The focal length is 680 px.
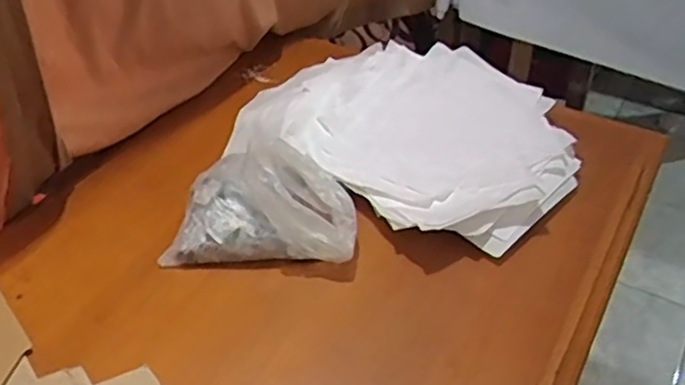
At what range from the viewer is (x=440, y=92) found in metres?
1.122

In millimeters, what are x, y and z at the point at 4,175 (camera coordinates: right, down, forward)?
(-470, -24, 940)

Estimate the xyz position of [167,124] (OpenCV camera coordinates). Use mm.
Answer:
(-298, -116, 1154)

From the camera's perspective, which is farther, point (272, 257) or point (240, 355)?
point (272, 257)

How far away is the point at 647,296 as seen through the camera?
72.54 inches

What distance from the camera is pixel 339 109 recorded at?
1.093 m

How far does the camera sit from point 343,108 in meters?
1.096

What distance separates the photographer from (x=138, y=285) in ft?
2.910

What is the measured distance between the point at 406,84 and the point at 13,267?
26.22 inches

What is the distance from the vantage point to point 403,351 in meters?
0.818

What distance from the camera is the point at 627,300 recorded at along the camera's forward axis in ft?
5.842

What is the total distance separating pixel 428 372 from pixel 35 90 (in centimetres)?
61.2

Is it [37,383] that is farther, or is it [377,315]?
[377,315]

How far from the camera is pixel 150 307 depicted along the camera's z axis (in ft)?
2.832

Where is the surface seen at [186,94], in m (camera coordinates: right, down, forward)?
(-0.267, -0.167, 1.162)

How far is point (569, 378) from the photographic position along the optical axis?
0.772 meters

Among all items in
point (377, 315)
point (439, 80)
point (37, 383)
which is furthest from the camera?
point (439, 80)

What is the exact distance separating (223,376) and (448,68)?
0.664 m

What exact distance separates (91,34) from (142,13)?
8.4 centimetres

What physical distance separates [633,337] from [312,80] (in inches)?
43.67

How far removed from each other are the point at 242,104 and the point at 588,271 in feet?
2.110

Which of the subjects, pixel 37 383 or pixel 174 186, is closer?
pixel 37 383

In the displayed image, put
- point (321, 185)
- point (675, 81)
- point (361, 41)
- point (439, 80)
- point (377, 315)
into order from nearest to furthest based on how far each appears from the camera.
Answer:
point (377, 315) → point (321, 185) → point (439, 80) → point (675, 81) → point (361, 41)
